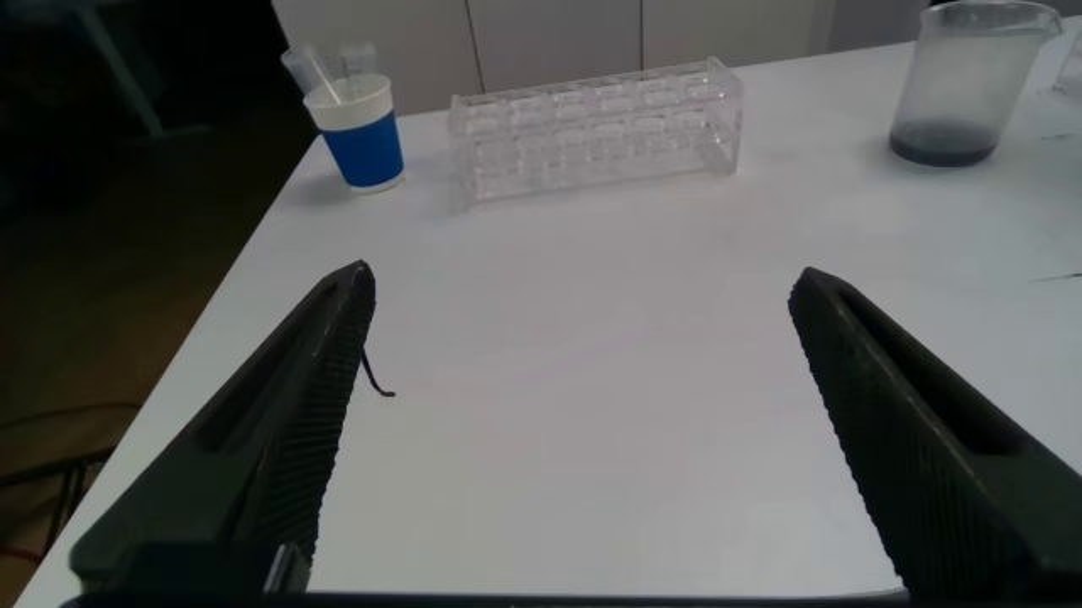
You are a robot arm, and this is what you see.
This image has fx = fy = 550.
1. What would the blue paper cup measure tip to tip (millimetres)? Answer in JSON.
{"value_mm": 100}
2. teleop here, will the blue paper cup fit between the pads at 100 mm open? Answer in JSON.
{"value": true}
3. Estimate how far from the lens the blue paper cup is. Report lengths in millimetres. Answer in JSON.
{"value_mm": 479}
